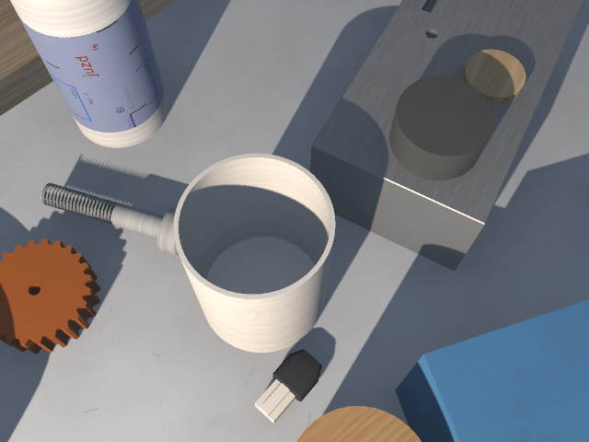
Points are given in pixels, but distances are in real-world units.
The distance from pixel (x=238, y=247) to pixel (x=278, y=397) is 8.0 cm.
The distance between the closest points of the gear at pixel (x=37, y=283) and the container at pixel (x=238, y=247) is 5.0 cm.
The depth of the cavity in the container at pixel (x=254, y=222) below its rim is 7.7 cm.
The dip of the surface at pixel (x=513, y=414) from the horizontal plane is 0°.
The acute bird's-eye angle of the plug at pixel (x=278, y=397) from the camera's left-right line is 49°.
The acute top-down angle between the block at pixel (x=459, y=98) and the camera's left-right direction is 62°.
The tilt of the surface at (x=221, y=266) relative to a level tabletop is 0°.
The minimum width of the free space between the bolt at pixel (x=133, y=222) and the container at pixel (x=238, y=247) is 1.4 cm.
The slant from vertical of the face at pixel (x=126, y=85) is 0°.
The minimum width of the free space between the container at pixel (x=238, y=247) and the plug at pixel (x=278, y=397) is 0.5 cm.
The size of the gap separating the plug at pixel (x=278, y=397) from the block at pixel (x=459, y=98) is 7.4 cm.
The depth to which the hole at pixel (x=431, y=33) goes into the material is 0.6 cm.
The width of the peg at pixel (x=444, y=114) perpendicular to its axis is 4.2 cm.
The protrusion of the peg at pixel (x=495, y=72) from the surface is 0.7 cm.
